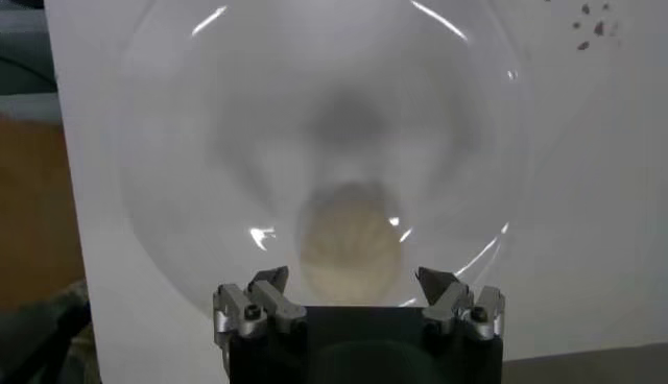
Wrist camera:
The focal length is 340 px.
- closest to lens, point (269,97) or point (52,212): point (269,97)
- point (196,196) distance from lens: 28 centimeters
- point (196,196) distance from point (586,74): 34 centimeters
